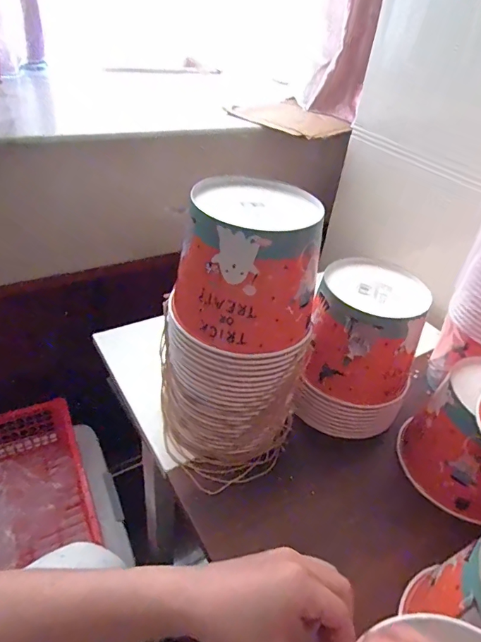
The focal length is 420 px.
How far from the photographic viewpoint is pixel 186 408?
51.8 centimetres

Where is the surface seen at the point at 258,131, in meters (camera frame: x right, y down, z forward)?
(0.042, -0.444, 0.991)

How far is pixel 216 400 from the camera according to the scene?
19.59 inches

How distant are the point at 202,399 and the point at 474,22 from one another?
0.797 m

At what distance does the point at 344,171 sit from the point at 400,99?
0.194 m

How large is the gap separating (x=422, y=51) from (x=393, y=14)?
91 millimetres

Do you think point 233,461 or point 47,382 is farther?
point 47,382

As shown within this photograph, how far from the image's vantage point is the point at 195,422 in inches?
20.58

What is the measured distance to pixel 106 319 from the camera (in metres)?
0.922

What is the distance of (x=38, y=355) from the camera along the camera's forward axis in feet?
2.867

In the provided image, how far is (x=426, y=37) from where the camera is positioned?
31.53 inches

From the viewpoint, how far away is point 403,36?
822mm

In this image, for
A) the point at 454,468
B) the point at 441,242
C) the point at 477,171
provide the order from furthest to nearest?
the point at 441,242 > the point at 477,171 > the point at 454,468

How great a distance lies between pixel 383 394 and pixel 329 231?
0.670 m

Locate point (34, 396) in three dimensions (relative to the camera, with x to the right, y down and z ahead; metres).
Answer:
(-0.440, 0.162, 0.905)

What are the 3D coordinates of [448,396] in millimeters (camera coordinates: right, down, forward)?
(244, 89, 498)

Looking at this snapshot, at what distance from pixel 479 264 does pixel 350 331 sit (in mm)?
211

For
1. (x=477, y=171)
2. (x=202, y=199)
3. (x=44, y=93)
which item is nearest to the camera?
(x=202, y=199)

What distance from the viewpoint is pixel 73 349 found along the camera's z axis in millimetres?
921

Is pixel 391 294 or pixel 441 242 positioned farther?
pixel 441 242

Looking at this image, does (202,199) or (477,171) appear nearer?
(202,199)

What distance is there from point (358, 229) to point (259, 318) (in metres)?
0.708

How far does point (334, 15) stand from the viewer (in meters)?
1.126
